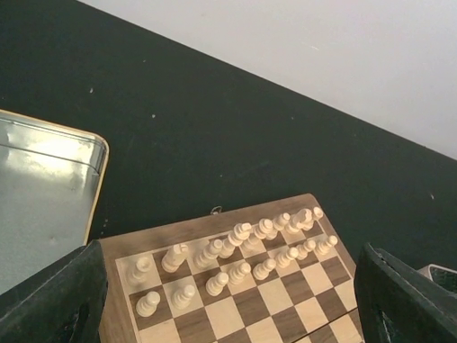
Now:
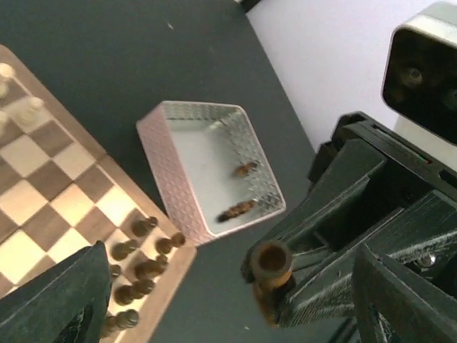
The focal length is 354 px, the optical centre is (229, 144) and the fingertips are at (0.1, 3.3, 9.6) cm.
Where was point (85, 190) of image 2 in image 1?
[355, 323]
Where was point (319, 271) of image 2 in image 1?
out of view
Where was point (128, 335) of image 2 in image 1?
out of view
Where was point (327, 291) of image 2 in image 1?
out of view
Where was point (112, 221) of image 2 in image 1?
out of view
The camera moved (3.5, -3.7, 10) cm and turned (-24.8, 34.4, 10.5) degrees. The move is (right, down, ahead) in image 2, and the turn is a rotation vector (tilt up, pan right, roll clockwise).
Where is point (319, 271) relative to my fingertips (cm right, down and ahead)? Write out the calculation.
Same point in image 1: out of view, so can't triangulate
Depth by eye: about 12.4 cm
Right of the camera = (x - centre x) * depth / focal length = (319 - 229) * 12.4 / 354 = 3.2 cm
Down from the camera = (y - centre y) * depth / focal length = (271 - 144) * 12.4 / 354 = 4.4 cm
Offset = (right, down, depth) - fingertips = (3.2, 4.4, 12.4) - (0.1, 3.3, 9.6) = (3.1, 1.1, 2.8) cm
Would the fingertips close on that exact spot? no
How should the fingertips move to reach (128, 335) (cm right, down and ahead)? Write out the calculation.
Same point in image 1: out of view, so can't triangulate
Depth by eye: about 29.3 cm
Right of the camera: about -8.5 cm
Down from the camera: about 16.0 cm
Offset = (right, down, depth) - fingertips = (-8.5, 16.0, 29.3) - (0.1, 3.3, 9.6) = (-8.6, 12.7, 19.7) cm
Would the fingertips close on that exact spot? no
